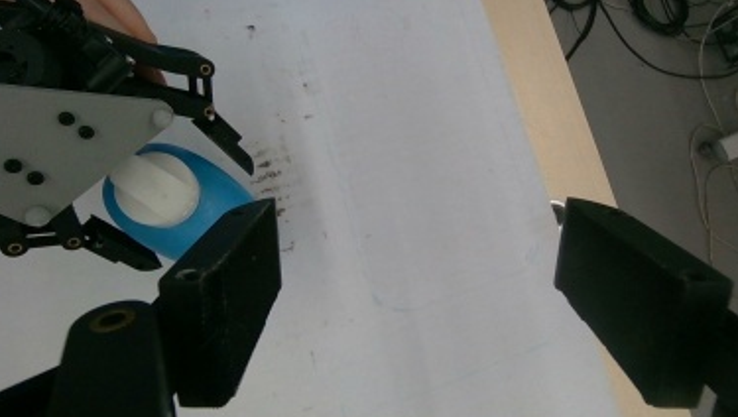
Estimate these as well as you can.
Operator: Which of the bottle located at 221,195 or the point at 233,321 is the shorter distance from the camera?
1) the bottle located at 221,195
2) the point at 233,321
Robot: 2
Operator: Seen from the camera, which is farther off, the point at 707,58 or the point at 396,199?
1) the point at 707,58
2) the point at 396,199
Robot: 1
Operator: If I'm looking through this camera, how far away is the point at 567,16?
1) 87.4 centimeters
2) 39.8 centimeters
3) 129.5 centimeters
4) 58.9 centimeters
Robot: 3
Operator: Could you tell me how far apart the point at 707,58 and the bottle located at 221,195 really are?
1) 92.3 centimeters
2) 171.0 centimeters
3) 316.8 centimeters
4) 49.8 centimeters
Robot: 2
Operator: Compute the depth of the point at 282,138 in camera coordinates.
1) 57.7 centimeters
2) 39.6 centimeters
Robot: 2
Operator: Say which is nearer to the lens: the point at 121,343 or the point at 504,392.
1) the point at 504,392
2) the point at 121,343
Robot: 2
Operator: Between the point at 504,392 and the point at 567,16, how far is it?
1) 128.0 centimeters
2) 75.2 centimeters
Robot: 1
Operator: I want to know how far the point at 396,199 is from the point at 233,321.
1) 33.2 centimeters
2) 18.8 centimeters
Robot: 1
